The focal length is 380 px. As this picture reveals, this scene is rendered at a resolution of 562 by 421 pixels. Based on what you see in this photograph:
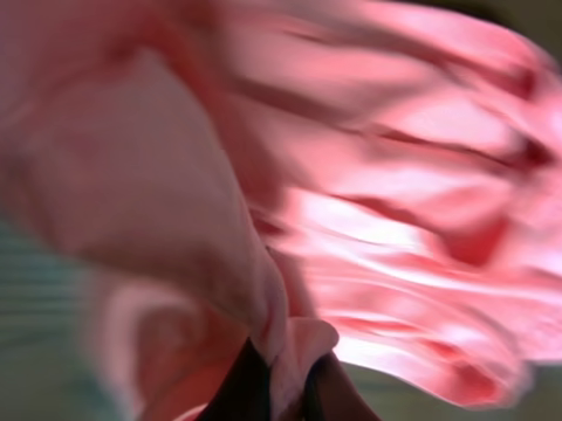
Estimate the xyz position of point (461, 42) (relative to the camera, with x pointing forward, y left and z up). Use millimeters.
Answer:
(168, -81, 75)

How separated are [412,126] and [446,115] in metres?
0.018

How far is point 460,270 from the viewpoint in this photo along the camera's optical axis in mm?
205

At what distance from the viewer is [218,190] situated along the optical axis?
0.159 meters

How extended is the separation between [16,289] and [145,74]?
10.2 centimetres

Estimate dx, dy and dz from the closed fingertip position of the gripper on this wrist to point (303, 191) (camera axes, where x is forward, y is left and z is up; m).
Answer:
(0.076, -0.010, 0.043)

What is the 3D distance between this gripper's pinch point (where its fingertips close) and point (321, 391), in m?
0.035

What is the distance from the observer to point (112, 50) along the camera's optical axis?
0.135 meters

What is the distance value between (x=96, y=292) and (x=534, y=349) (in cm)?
26.8

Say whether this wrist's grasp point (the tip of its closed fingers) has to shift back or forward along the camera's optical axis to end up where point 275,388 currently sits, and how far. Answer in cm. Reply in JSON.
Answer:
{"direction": "back", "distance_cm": 2.5}

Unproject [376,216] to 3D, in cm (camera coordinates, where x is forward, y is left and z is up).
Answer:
(18.2, -4.6, -0.3)

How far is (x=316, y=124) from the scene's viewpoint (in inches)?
6.58

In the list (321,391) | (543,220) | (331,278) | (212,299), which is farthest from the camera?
(543,220)

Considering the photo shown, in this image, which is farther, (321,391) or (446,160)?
(446,160)

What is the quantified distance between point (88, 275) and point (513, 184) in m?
0.212

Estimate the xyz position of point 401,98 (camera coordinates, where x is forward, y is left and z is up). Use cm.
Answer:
(16.9, -5.4, 5.0)

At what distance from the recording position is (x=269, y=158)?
0.165m

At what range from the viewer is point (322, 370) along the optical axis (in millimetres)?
68

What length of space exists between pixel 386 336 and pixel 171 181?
140 millimetres

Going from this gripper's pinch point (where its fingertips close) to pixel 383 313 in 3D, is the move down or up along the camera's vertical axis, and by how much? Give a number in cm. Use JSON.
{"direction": "down", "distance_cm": 2.1}

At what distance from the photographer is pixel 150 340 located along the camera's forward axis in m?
0.169

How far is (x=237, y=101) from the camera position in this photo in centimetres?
15.6

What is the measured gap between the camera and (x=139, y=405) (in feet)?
0.588

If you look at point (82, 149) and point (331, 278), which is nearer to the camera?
point (82, 149)

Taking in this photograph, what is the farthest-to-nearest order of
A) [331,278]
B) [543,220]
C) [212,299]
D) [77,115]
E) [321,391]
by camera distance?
[543,220] → [331,278] → [212,299] → [77,115] → [321,391]

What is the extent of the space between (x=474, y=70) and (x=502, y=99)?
23 mm

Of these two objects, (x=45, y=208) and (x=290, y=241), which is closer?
(x=45, y=208)
